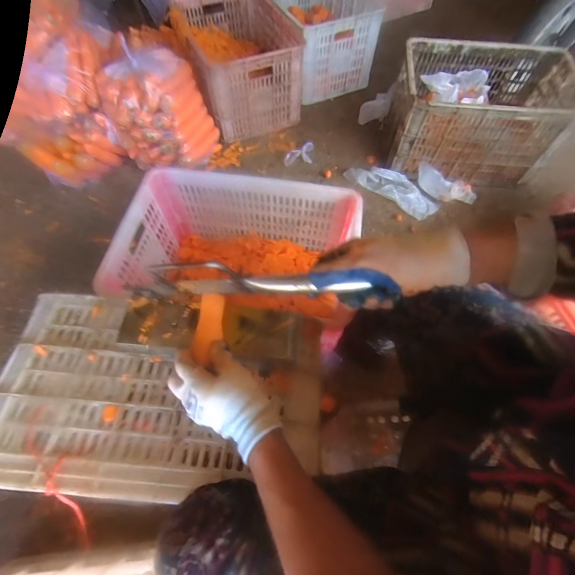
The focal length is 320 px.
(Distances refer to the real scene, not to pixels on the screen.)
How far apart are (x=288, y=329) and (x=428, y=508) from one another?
0.869 ft

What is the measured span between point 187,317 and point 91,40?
1132 mm

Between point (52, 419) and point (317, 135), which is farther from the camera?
point (317, 135)

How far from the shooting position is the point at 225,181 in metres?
0.821

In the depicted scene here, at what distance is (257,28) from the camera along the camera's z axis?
149.5 cm

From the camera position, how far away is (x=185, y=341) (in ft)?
1.514

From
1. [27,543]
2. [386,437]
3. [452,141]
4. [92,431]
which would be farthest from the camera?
[452,141]

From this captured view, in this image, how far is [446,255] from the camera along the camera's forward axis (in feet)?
0.989

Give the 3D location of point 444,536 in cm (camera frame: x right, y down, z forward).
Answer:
(14.4, 22.8, 29.4)

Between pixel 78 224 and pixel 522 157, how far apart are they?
157.2 centimetres

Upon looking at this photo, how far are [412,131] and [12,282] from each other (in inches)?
54.37

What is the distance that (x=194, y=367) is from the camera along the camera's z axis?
1.214 ft

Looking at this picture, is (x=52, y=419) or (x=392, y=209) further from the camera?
(x=392, y=209)

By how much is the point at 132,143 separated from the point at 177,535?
3.893 ft

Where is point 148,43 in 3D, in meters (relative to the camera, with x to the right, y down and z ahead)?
(-0.517, -0.908, 1.193)

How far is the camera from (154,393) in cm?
49.5

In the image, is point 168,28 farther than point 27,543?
Yes

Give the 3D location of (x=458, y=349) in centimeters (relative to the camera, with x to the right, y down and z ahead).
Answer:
(21.8, 7.9, 40.9)

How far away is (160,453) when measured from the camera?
1.488 feet

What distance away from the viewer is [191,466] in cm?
44.6

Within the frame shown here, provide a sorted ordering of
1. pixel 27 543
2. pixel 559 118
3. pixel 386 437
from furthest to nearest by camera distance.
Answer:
1. pixel 559 118
2. pixel 27 543
3. pixel 386 437

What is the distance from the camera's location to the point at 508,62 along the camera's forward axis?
116.8 centimetres

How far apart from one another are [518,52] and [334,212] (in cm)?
98.9
